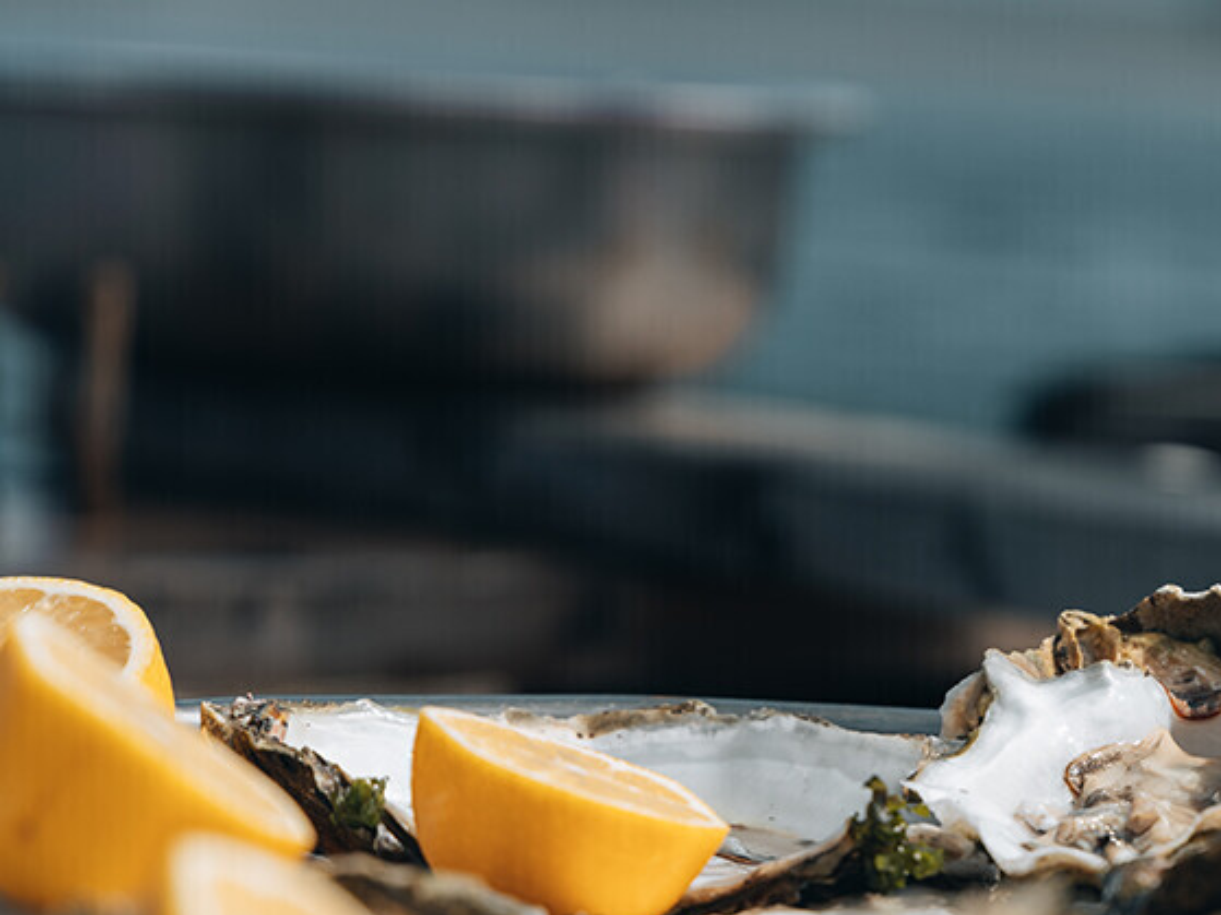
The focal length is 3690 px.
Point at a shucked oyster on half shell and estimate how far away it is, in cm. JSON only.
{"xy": [673, 739], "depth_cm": 74.1}
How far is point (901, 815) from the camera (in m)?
0.680
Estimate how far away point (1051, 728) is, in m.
0.705
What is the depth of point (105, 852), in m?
0.576
